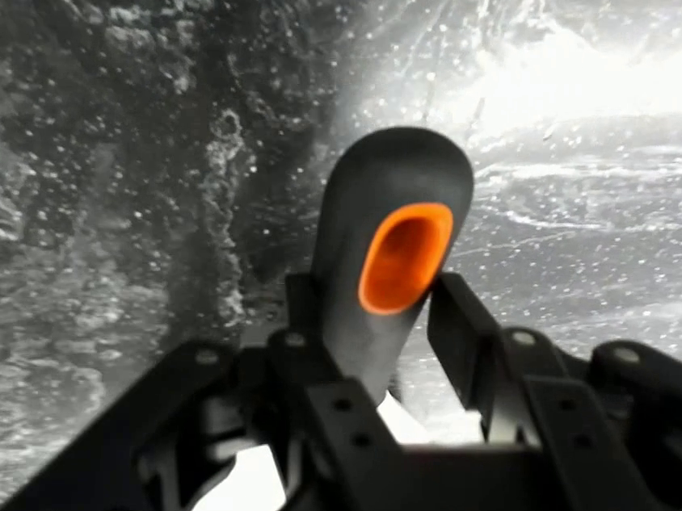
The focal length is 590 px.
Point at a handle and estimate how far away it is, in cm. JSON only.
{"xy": [400, 183], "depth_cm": 13.4}
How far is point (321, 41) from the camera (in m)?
0.18
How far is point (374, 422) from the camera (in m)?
0.09
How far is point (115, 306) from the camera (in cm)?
23.2
